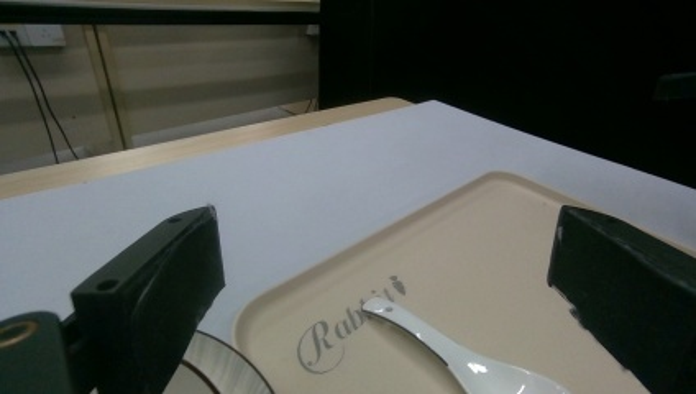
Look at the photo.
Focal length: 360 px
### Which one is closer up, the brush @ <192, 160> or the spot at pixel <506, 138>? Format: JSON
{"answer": null}

### Locate a flat beige plastic tray with one point. Format: JSON
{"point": [509, 247]}

### Find the white ceramic spoon. Give the pixel, then the depth in inches. Format: JSON
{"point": [460, 355], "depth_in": 8.6}

